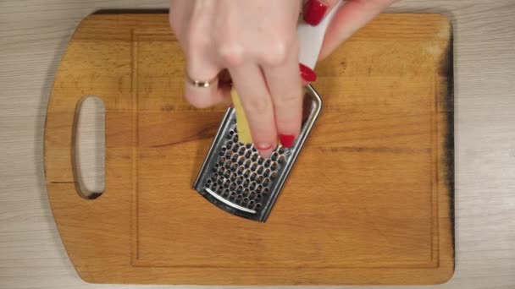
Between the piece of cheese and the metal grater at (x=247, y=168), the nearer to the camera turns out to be the piece of cheese.
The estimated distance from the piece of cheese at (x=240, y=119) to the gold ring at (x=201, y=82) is 62 mm.
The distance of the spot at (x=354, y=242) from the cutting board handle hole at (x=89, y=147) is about 224 mm.
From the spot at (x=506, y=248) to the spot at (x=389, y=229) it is 94 mm.
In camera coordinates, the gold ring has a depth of 456 mm.
